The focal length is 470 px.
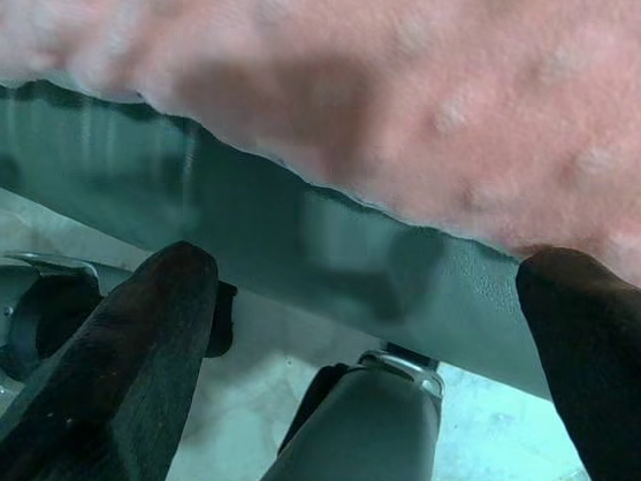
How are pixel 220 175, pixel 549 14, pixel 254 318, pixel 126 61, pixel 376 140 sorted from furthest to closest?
pixel 254 318, pixel 220 175, pixel 126 61, pixel 376 140, pixel 549 14

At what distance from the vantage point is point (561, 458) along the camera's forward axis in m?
0.569

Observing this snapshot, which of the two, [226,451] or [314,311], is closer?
[314,311]

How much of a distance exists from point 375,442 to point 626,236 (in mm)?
155

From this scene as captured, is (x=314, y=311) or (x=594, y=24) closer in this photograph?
(x=594, y=24)

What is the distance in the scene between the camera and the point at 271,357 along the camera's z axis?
25.98 inches

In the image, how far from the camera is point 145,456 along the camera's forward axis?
0.066m

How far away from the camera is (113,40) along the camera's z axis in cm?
12.0

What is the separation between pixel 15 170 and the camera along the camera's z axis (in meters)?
0.238

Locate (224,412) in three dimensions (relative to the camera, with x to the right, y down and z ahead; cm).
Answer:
(-13.8, 25.2, 69.0)

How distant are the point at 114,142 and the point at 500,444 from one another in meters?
0.583

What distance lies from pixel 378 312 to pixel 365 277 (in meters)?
0.020

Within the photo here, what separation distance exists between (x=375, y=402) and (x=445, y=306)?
0.091m

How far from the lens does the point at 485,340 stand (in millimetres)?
180

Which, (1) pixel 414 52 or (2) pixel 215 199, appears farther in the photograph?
(2) pixel 215 199

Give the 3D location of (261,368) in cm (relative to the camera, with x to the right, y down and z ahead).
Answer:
(-8.1, 18.1, 66.5)

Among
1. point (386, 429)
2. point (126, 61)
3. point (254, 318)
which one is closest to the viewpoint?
point (126, 61)

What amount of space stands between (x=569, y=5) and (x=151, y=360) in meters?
0.083

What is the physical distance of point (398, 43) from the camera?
0.274 ft

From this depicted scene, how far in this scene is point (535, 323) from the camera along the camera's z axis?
89mm

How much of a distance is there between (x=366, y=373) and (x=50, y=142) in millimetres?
205

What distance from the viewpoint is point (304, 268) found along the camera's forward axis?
195 mm

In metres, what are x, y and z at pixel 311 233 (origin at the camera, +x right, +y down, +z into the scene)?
(-0.003, -0.003, 0.183)
